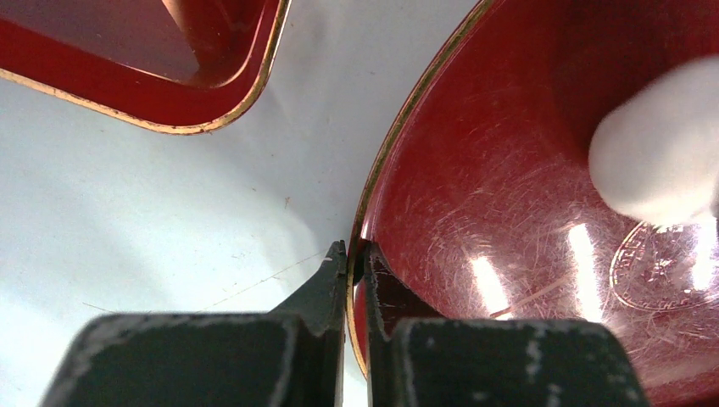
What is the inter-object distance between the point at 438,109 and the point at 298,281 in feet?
0.319

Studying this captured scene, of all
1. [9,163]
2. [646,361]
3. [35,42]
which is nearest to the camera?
[35,42]

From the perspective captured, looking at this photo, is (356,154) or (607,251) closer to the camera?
(356,154)

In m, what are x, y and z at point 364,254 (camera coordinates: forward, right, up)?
(0.127, 0.001, -0.018)

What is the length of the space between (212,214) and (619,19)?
0.507ft

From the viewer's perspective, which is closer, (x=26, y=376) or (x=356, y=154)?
(x=356, y=154)

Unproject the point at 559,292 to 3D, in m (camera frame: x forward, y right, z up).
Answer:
(0.166, 0.090, -0.040)

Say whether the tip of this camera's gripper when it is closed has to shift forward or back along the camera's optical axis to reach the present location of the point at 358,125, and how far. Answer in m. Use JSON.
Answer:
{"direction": "back", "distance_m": 0.021}

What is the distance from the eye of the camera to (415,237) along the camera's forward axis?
0.145 m

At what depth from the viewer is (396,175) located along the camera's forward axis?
130 mm

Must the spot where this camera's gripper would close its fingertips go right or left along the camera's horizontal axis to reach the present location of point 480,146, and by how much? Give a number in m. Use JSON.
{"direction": "right", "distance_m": 0.043}

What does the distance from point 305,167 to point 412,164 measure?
0.040 metres

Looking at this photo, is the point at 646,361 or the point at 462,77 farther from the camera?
the point at 646,361

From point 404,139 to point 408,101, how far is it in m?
0.013

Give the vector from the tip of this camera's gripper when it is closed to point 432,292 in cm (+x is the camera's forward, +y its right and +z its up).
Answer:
(1.2, 3.3, -2.0)

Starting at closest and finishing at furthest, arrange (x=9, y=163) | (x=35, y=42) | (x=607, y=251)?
1. (x=35, y=42)
2. (x=9, y=163)
3. (x=607, y=251)

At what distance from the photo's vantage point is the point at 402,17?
11.1cm

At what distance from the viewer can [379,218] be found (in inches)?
5.43

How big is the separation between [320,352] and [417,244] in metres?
0.104

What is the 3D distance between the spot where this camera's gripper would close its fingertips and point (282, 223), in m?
0.033

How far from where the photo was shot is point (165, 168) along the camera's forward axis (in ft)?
0.445

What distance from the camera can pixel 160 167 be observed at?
13.5 cm

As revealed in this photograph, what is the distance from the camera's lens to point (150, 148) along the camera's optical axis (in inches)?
5.18

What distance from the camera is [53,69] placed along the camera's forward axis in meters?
0.104

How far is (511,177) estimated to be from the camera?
0.135 m

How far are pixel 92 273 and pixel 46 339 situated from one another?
0.195 ft

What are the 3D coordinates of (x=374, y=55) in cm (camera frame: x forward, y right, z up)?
(11.7, 0.4, 4.7)
